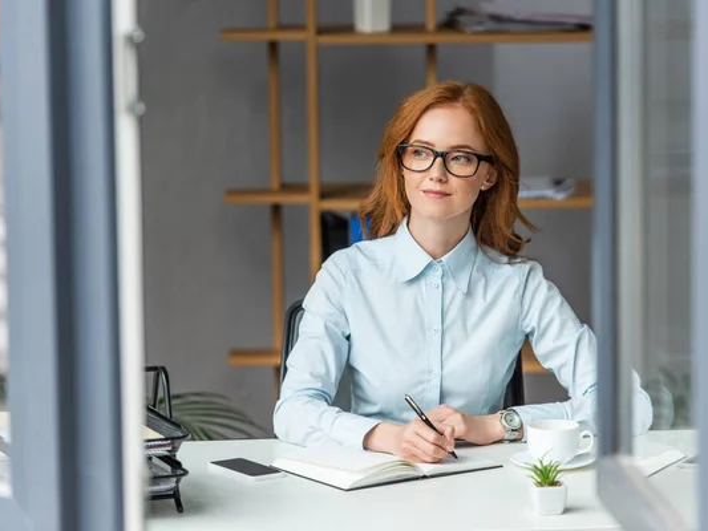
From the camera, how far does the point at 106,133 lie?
1.84 metres

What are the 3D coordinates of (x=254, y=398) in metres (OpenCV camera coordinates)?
(-0.36, 0.49, 6.08)

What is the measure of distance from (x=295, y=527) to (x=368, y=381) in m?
1.08

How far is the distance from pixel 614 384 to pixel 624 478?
13 cm

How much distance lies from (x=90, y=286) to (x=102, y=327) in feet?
0.16

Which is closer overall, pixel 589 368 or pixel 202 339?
pixel 589 368

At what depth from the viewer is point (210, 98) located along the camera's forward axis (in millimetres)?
5921

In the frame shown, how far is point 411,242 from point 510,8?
232 cm

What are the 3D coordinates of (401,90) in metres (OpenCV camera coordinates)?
(0.17, -0.62, 5.98)

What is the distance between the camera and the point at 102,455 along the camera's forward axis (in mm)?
1874

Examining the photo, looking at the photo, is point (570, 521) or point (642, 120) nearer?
point (642, 120)

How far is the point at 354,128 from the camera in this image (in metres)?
5.99

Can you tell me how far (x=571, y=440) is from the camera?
2988 mm

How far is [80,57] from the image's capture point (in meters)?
1.85

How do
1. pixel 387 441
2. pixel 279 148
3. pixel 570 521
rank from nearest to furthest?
1. pixel 570 521
2. pixel 387 441
3. pixel 279 148

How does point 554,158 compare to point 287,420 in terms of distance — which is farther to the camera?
point 554,158

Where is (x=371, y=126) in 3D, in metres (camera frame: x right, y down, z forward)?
(0.06, -0.50, 5.98)

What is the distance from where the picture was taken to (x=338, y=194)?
5.41 meters

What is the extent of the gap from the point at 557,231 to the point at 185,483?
336 cm

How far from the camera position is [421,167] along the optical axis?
363 cm

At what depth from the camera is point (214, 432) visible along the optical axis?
5.76 meters

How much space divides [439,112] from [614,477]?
170cm

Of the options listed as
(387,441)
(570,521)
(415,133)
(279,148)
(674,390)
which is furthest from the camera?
(279,148)
